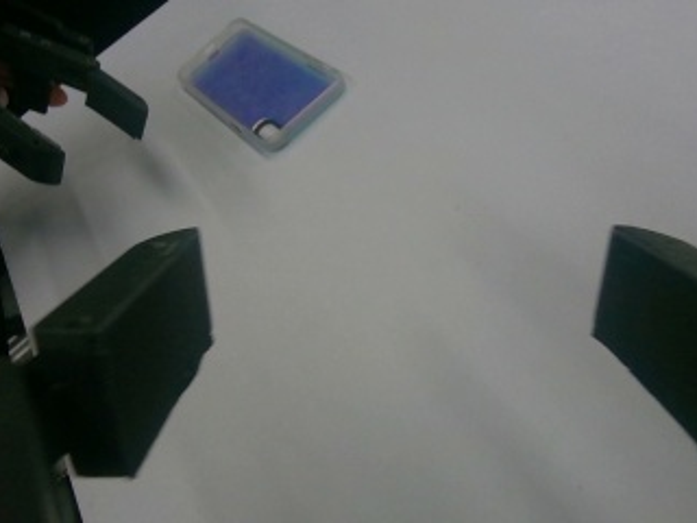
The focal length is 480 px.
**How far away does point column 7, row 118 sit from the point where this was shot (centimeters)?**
23.4 cm

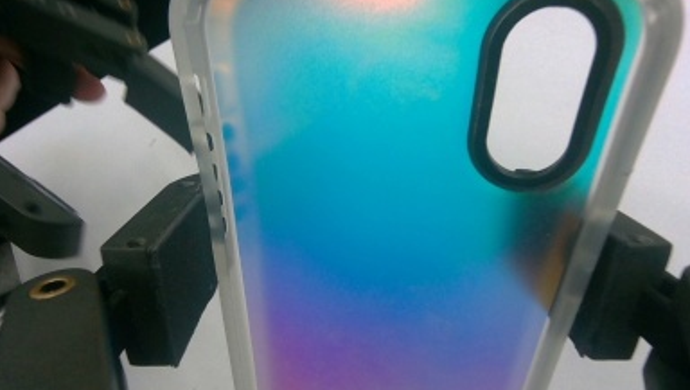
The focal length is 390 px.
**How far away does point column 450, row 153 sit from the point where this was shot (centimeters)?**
7.4 cm

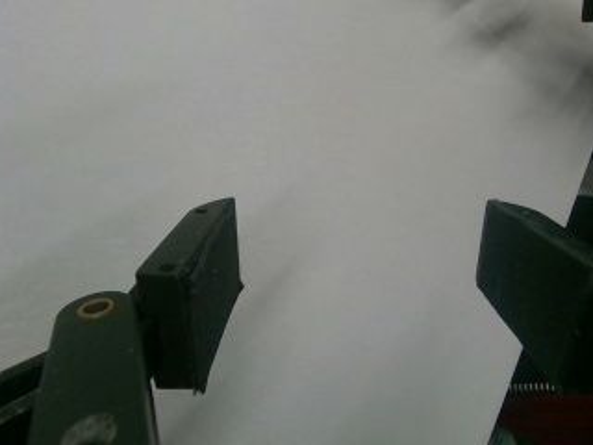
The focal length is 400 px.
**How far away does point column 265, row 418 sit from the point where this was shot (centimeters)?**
13.8 cm

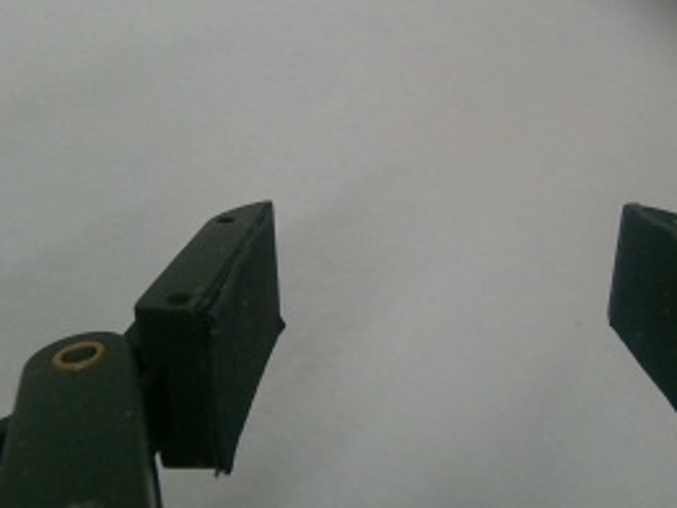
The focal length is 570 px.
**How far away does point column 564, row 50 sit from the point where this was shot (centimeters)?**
25.1 cm

